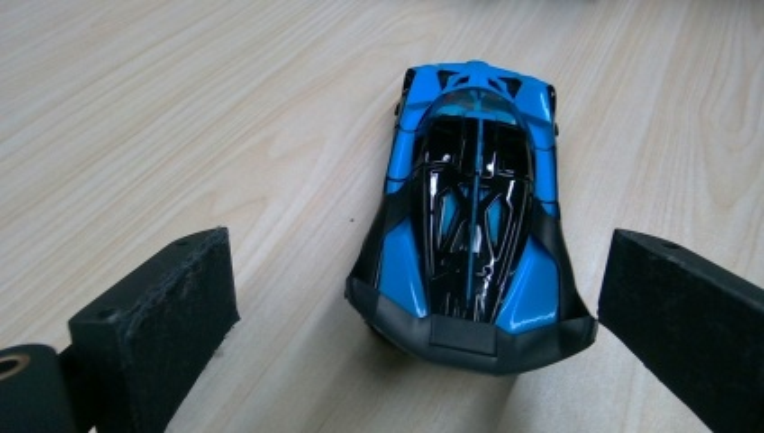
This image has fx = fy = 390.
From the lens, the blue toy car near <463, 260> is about 11.6 cm away.
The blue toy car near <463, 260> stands 3.5 cm high.
